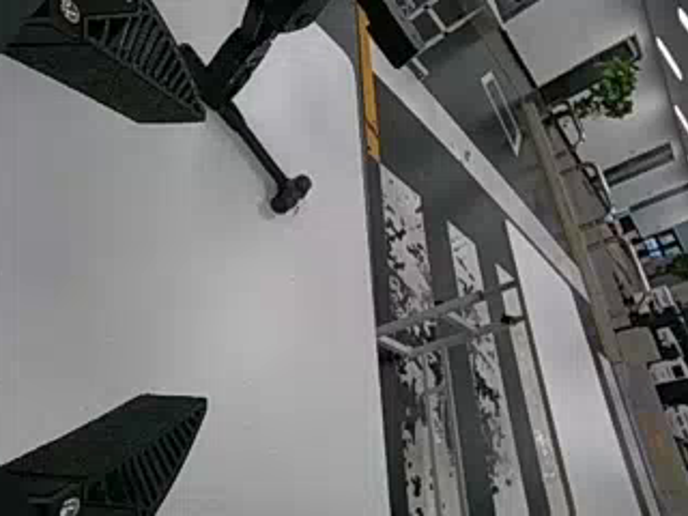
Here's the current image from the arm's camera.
Quick one: depth of the point at (443, 67) in m? Leave out the unit.
4.52
Which is farther away in this picture, the point at (138, 332) or the point at (631, 188)?
point at (631, 188)
Kindly provide the distance between the point at (332, 280) and the point at (631, 188). Use m. Leave out the unit.
10.79
The point at (443, 67) and the point at (138, 332): distance in m? Leave out the unit.
4.73
nearer the camera? the point at (3, 132) or the point at (484, 459)
point at (3, 132)
